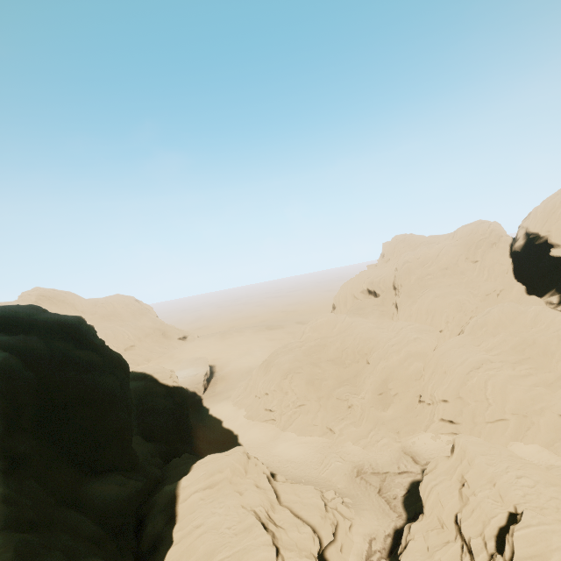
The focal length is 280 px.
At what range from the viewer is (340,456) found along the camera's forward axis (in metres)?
38.4

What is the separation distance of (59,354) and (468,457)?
3683 centimetres

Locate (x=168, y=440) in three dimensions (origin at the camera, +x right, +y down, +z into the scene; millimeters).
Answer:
(-16162, 23133, 40562)

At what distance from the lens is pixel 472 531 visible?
16969 mm

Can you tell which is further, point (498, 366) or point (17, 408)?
point (498, 366)

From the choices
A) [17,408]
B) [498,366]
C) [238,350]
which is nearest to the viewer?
[17,408]

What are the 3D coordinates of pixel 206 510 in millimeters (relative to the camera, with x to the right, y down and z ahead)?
(-5409, 16804, 20484)

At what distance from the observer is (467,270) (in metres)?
55.1

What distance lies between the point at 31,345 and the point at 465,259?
68.0 m

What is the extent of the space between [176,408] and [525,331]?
5337 centimetres

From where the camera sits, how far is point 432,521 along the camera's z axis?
20.0m

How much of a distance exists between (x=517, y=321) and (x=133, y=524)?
52344mm

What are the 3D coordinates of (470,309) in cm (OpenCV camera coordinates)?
(3307, 512, 4888)

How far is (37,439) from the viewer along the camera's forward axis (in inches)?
886

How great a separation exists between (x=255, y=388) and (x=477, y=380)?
1310 inches

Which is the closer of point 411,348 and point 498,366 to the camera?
point 498,366

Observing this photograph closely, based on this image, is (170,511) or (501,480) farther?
(170,511)

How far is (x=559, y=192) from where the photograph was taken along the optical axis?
4816cm

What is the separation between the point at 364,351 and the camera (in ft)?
154

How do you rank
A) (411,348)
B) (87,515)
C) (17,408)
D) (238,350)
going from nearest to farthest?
(87,515), (17,408), (411,348), (238,350)

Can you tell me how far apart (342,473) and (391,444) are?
8.46m

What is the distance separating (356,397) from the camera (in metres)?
42.5

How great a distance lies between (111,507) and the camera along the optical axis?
20797mm
